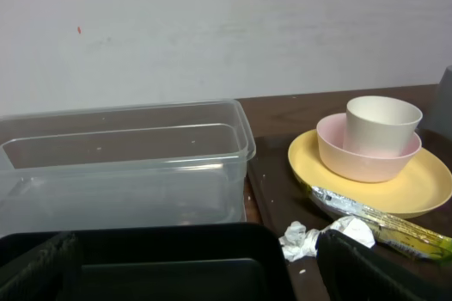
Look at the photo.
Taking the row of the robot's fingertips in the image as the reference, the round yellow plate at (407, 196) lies above it.
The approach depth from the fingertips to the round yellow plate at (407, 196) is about 19.2 cm.
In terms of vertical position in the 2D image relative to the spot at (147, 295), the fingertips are further up.
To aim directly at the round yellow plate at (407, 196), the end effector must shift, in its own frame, down.
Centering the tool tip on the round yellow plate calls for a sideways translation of 24.4 cm right.
